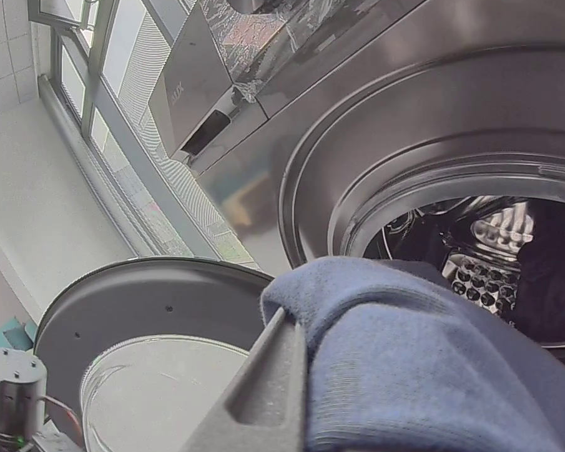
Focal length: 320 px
Operator: Tell me the distance between the camera and the drum at (549, 276).
Robot: 39.1 cm
Operator: Which is at a greater distance from the camera, point (323, 193) or point (273, 253)?
Robot: Point (273, 253)
Operator: How much distance separates the camera from point (108, 14)?
Robot: 174.1 cm
Operator: How far away from the viewer does point (56, 92) sit?
Robot: 324.2 cm
Operator: Which of point (88, 383) or point (305, 8) is the shorter distance from the camera?
Robot: Point (305, 8)
